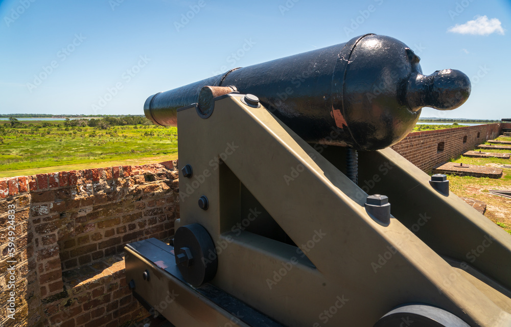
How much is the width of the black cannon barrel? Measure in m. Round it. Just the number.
0.6
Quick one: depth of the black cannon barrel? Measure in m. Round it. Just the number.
2.1
